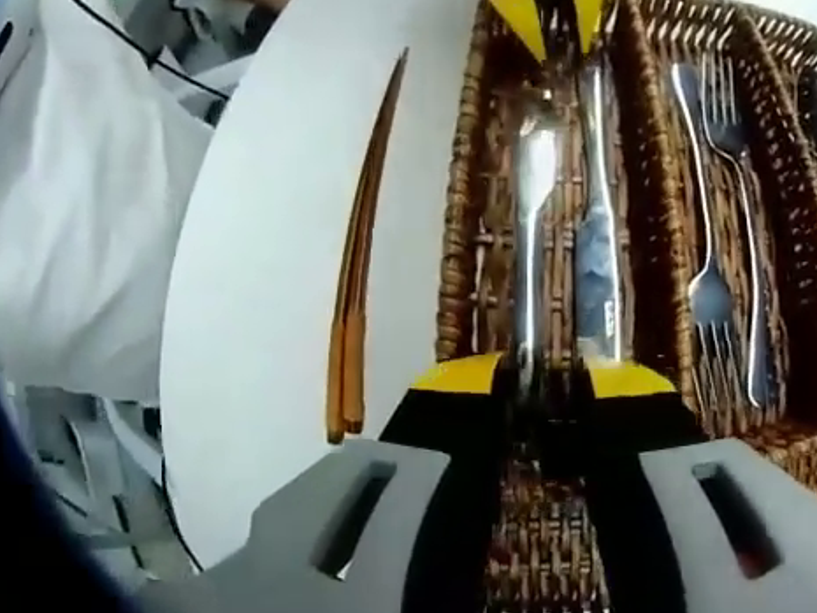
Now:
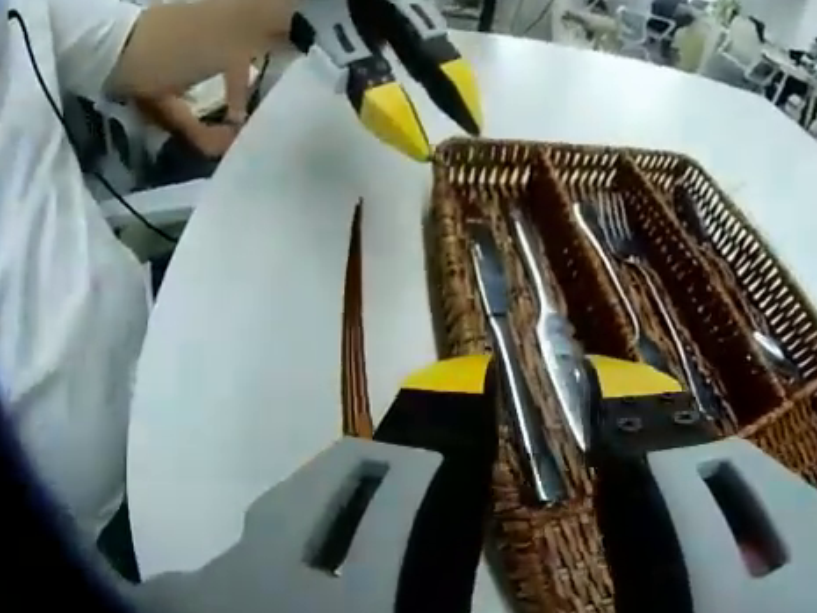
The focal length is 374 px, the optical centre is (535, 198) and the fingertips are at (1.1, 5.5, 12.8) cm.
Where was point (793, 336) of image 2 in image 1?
out of view
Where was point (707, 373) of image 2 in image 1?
[776, 336]
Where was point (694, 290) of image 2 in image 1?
[798, 218]
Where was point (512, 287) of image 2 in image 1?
[561, 167]
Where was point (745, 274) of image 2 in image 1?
out of view
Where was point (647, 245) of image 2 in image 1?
[754, 136]
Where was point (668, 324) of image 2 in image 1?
[751, 255]
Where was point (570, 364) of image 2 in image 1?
[603, 291]
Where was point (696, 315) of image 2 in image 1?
[790, 253]
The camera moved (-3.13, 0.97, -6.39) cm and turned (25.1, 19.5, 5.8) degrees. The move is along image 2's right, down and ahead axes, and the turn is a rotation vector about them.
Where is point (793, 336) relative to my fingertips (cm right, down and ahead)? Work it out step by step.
Match in image 1: out of view, so can't triangulate
Depth by eye ≈ 22.4 cm
Right of the camera ≈ 20.0 cm
Down from the camera ≈ 10.7 cm
Offset = (right, down, depth) − fingertips = (20.0, 10.7, 22.4) − (1.1, 5.5, 12.8) = (18.9, 5.2, 9.6) cm
Between the fingers? no
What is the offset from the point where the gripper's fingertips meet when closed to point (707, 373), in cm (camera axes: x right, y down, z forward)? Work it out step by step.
Match in image 1: (776, 336)
Lens distortion: too large to triangulate
Depth by eye ≈ 20.6 cm
Right of the camera ≈ 11.2 cm
Down from the camera ≈ 11.5 cm
Offset = (right, down, depth) − fingertips = (11.2, 11.5, 20.6) − (1.1, 5.5, 12.8) = (10.1, 6.0, 7.8) cm
Between the fingers? no
